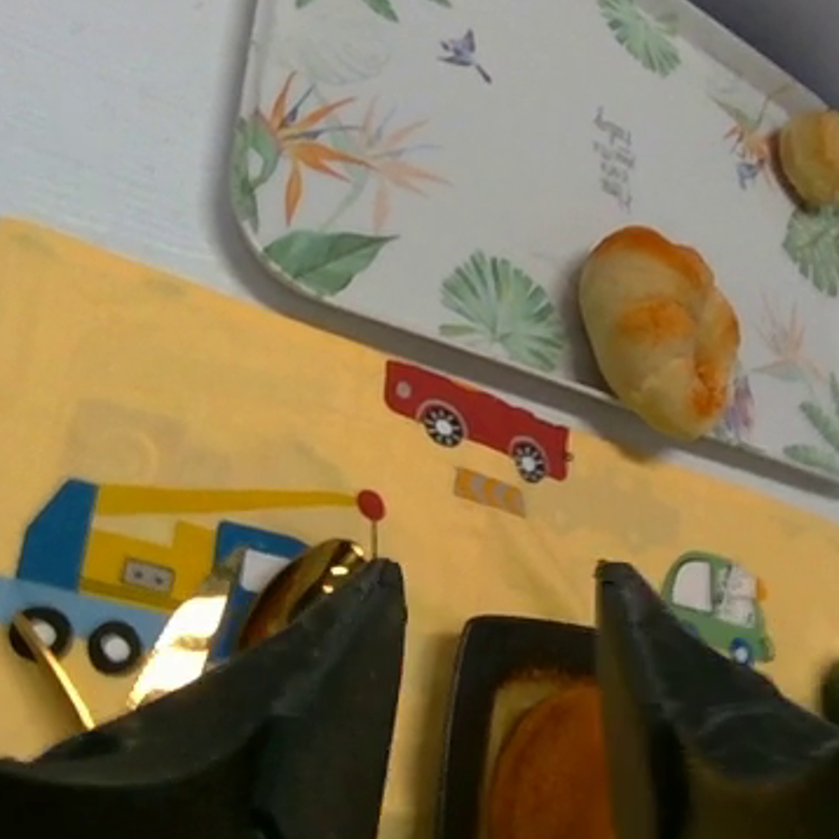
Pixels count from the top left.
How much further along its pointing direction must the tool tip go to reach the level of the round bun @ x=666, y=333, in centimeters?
24.3 centimeters

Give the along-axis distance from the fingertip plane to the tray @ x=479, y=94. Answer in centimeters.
36.0 centimeters

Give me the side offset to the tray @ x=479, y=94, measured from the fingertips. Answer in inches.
left: 0.9 inches

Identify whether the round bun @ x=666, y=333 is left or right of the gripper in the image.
right

